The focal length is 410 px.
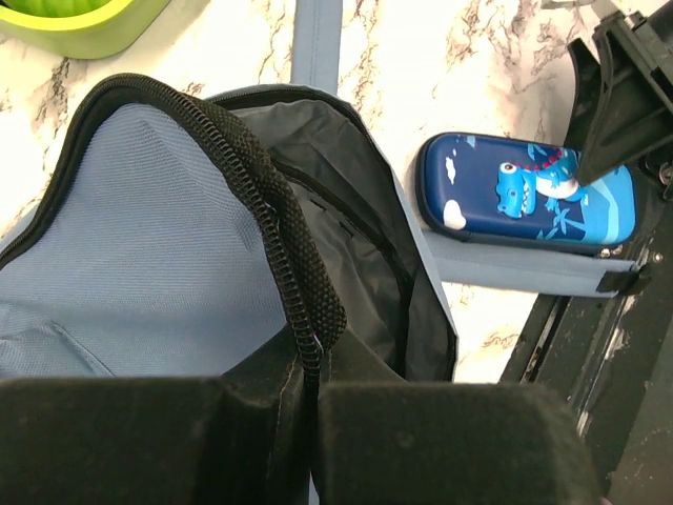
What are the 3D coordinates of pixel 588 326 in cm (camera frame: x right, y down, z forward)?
(26.0, 7.2, 42.6)

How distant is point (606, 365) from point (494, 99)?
0.301 m

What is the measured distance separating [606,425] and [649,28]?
1.190 ft

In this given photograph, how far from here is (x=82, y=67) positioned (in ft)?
1.094

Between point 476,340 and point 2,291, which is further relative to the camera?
point 476,340

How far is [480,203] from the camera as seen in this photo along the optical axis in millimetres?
360

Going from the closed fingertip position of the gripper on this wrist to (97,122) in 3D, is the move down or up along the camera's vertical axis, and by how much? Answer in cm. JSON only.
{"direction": "up", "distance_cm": 6.9}

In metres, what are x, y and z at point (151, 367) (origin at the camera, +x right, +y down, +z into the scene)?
(-0.094, 0.055, 0.206)

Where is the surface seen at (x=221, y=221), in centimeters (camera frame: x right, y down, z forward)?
(-4.2, -1.3, 14.8)

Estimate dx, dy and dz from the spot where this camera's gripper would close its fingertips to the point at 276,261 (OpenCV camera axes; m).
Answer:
(-0.009, -0.018, -0.051)

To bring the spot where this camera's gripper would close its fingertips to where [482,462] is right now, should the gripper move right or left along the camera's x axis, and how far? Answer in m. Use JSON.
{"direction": "right", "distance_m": 0.017}

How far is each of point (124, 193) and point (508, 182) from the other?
31.7cm

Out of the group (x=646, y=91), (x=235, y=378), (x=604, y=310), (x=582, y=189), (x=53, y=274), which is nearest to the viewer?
(x=235, y=378)

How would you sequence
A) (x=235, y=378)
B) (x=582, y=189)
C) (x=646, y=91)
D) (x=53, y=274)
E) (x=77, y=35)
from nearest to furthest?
1. (x=235, y=378)
2. (x=53, y=274)
3. (x=77, y=35)
4. (x=646, y=91)
5. (x=582, y=189)

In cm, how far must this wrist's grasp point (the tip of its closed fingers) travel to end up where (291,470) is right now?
7.4

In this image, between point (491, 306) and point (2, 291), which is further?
point (491, 306)

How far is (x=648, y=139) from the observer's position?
1.078 feet

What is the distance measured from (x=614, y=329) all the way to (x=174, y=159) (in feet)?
1.533

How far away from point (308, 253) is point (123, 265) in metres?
0.117

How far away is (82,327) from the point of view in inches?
7.99

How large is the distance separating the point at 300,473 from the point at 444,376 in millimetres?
192

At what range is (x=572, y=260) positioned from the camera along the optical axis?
16.04 inches

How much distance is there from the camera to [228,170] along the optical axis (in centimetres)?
10.4

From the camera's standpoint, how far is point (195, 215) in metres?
0.152

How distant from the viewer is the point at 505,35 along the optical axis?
44.0 centimetres

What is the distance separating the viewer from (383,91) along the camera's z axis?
397 millimetres
